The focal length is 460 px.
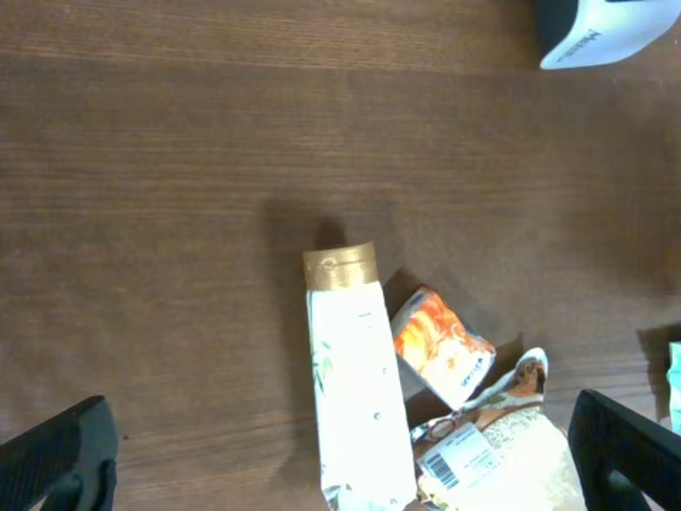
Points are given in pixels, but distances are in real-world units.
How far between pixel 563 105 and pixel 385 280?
0.683ft

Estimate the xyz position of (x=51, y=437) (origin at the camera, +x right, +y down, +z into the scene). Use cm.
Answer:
(-4.7, 3.0, 7.5)

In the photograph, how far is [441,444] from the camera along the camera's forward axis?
32.6 cm

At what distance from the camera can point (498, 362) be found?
1.197ft

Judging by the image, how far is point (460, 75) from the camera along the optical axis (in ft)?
1.156

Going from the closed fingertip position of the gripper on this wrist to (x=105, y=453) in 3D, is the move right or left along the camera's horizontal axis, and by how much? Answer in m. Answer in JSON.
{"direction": "left", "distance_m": 0.048}

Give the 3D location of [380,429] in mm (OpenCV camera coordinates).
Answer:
(26, 112, 297)

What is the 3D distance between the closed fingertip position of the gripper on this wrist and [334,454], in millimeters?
223

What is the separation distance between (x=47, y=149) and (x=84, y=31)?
0.079m

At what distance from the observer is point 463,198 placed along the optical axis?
0.355m

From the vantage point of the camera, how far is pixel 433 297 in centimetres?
33.0

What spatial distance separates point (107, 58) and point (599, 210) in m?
0.389

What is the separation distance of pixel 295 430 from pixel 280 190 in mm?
172

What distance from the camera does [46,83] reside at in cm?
29.1

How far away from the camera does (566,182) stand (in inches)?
14.76

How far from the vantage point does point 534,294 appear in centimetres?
37.0

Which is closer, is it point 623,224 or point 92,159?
point 92,159

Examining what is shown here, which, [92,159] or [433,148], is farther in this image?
[433,148]

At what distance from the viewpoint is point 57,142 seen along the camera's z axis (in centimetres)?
29.3

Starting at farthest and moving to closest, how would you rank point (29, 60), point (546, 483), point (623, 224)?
point (623, 224) > point (546, 483) > point (29, 60)

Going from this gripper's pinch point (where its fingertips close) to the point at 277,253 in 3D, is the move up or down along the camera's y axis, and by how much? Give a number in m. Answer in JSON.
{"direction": "up", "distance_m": 0.035}

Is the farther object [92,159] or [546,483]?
[546,483]

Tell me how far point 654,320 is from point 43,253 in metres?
0.480

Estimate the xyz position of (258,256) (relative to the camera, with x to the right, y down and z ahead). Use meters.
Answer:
(-0.057, 0.000, 0.322)

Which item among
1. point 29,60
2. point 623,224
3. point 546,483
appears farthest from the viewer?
point 623,224

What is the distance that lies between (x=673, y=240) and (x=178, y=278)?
41.4cm

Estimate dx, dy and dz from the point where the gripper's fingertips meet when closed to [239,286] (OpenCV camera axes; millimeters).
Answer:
(-70, -13, 224)
